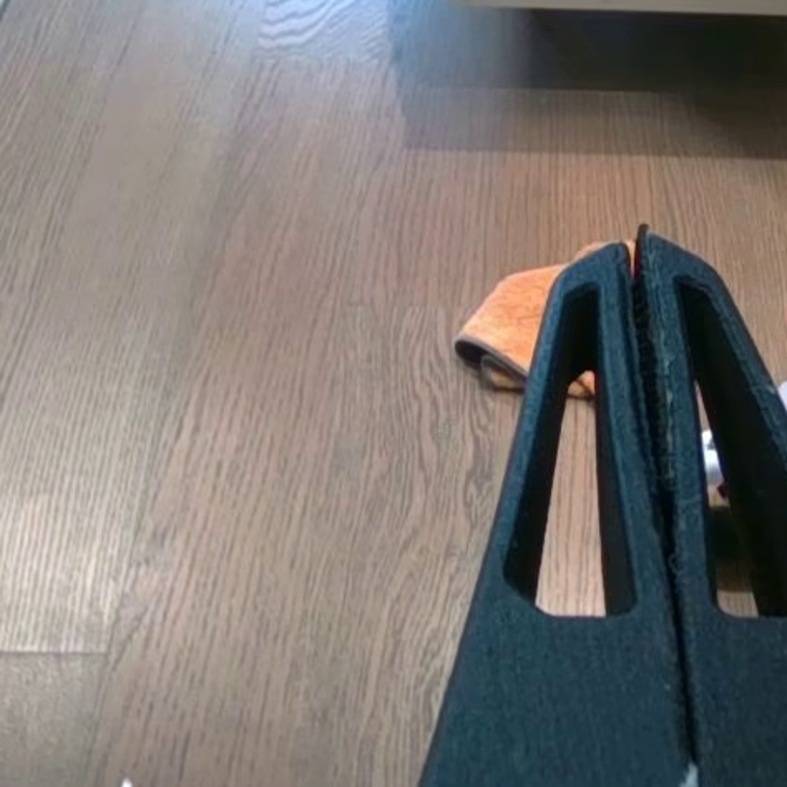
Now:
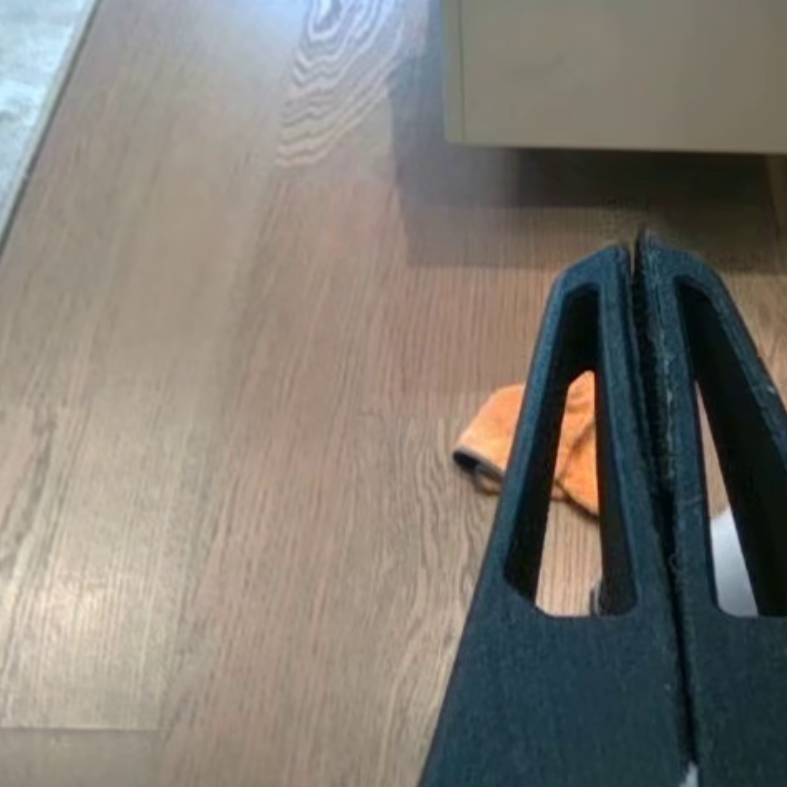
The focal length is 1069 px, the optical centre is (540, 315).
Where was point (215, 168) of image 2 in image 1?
[189, 48]
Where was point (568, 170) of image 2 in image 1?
[585, 51]
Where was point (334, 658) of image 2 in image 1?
[316, 571]
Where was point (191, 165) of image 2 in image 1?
[163, 44]
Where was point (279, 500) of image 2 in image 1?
[255, 396]
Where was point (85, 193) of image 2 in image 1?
[43, 73]
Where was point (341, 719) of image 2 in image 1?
[323, 640]
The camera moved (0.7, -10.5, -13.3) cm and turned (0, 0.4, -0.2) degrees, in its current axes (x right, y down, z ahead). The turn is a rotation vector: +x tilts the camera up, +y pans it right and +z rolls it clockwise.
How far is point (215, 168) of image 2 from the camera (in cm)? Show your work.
In image 1: (189, 48)
Lens distortion: small
With the camera's turn undone = (189, 48) rotated by (0, -0.4, 0.2) degrees = (182, 46)
Shift in y = 46 - 168 = -122 px
Pixels from centre = 46 - 315 = -269 px
Depth = (focal length * move down - pixels from centre * move ahead) / shift = (1069 * (-10.5) - (-269) * (-13.3)) / (-122) = (-11224.5 - 3577.7) / (-122) = -14802.2 / (-122) = 121.3 cm
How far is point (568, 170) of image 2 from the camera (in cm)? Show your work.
In image 1: (585, 51)
Lens distortion: small
With the camera's turn undone = (585, 51) rotated by (0, -0.4, 0.2) degrees = (578, 51)
Shift in y = 51 - 170 = -119 px
Pixels from centre = 51 - 315 = -264 px
Depth = (focal length * move down - pixels from centre * move ahead) / shift = (1069 * (-10.5) - (-264) * (-13.3)) / (-119) = (-11224.5 - 3511.2) / (-119) = -14735.7 / (-119) = 123.8 cm
